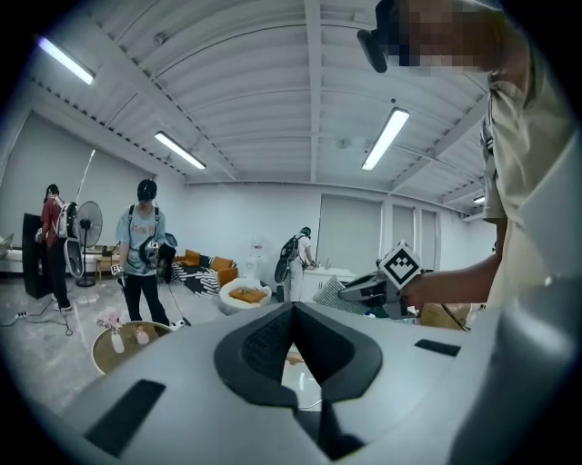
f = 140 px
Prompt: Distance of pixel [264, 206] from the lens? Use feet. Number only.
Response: 10.9

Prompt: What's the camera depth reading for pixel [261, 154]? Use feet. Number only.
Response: 8.2

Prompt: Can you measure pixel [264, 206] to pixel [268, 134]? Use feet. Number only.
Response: 5.6

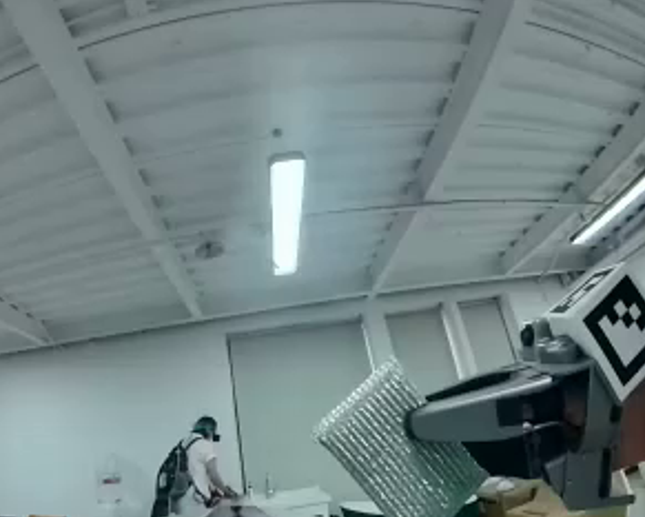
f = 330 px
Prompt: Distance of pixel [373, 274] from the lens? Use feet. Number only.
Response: 12.2

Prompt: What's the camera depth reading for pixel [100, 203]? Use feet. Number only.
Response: 6.4

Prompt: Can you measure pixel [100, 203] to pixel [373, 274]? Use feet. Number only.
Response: 8.9

